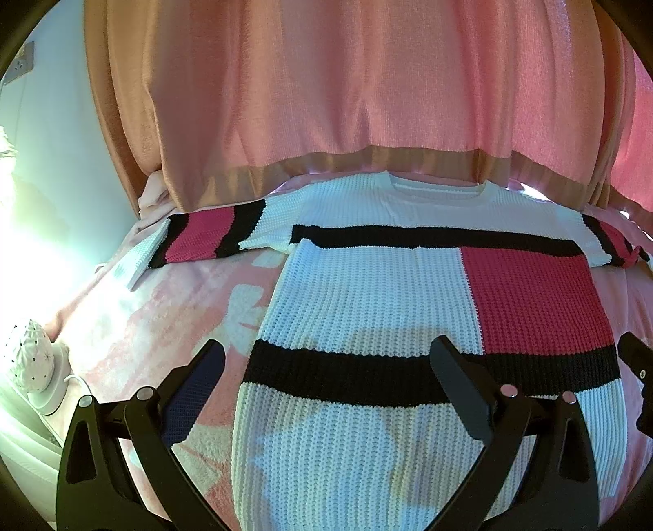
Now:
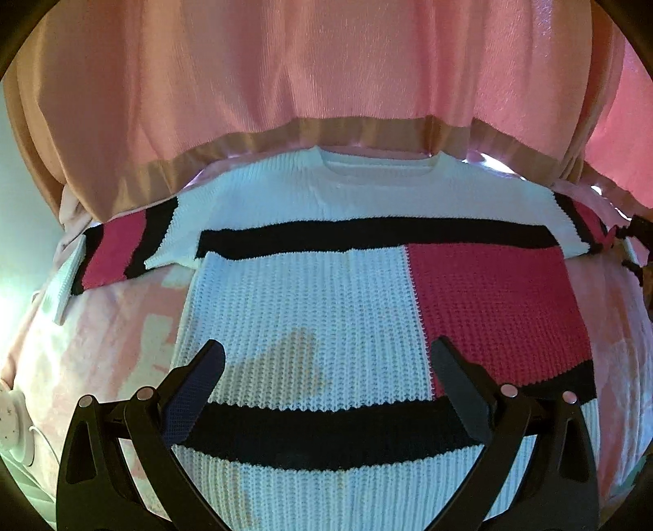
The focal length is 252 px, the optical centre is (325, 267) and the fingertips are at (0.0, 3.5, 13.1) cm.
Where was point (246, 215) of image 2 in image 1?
[331, 218]
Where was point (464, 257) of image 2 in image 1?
[506, 260]
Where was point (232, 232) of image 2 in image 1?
[319, 229]
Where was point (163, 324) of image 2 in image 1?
[254, 292]
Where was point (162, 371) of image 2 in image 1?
[249, 328]
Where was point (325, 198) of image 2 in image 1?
[395, 211]
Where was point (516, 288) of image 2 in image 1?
[548, 285]
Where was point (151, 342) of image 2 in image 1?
[239, 305]
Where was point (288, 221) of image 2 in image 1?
[367, 225]
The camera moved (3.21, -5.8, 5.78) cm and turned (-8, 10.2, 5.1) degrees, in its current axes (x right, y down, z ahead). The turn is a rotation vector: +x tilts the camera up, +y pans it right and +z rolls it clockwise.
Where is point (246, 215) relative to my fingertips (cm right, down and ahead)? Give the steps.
Same point in image 1: (331, 218)
Lens distortion: small
With the camera's turn undone = (331, 218) rotated by (8, -10.2, -5.1) degrees = (279, 181)
Parallax in y = 181 - 215 = -34 px
Pixels from centre = 181 - 267 = -86 px
Depth = (focal length * move down - pixels from centre * move ahead) / parallax = (252 * (-5.8) - (-86) * 5.78) / (-34) = (-1461.6 - (-497.08)) / (-34) = -964.52 / (-34) = 28.4 cm
Right of the camera ≈ -9.2 cm
Down from the camera ≈ -6.1 cm
From the fingertips = (right, down, depth) - fingertips = (-9.2, -6.1, 28.4) - (0.0, 3.5, 13.1) = (-9.2, -9.6, 15.3) cm
Is that point where the fingertips would close? no
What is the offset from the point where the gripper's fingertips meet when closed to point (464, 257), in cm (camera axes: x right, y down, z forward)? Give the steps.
Same point in image 1: (506, 260)
Lens distortion: too large to triangulate
Estimated depth ≈ 23.6 cm
Right of the camera ≈ 14.7 cm
Down from the camera ≈ -1.0 cm
From the fingertips = (right, down, depth) - fingertips = (14.7, -1.0, 23.6) - (0.0, 3.5, 13.1) = (14.7, -4.5, 10.5) cm
Is that point where the fingertips would close? no
